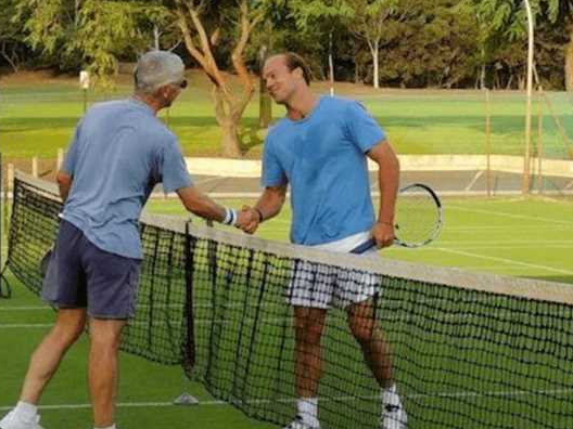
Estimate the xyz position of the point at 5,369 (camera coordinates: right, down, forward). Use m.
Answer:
(-2.01, 1.12, 13.23)

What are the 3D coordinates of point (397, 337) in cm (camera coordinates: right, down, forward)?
(89, 98, 1479)

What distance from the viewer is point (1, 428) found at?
9497mm

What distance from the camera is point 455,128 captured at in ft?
224

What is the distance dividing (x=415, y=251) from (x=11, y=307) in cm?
834

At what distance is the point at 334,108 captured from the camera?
974cm

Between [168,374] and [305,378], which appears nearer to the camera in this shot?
[305,378]

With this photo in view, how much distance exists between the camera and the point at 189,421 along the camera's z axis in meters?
10.9

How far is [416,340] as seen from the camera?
1443cm

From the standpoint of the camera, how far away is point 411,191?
523 inches

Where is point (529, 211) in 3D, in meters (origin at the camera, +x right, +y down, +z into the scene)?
(4.55, -0.05, 35.02)

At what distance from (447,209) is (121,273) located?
27.0 metres

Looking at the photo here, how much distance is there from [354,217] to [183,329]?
5212mm

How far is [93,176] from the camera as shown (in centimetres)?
923

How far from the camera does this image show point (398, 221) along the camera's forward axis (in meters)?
15.8

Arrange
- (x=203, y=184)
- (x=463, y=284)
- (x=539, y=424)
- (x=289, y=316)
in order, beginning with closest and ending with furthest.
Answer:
(x=463, y=284) < (x=539, y=424) < (x=289, y=316) < (x=203, y=184)

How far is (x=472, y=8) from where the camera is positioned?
5564 cm

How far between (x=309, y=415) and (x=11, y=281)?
35.2 feet

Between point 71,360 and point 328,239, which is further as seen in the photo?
point 71,360

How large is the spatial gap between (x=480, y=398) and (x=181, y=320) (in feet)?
15.3

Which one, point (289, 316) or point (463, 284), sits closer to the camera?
point (463, 284)

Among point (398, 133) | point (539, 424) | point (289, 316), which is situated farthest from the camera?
point (398, 133)

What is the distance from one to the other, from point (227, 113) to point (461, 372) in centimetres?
4082
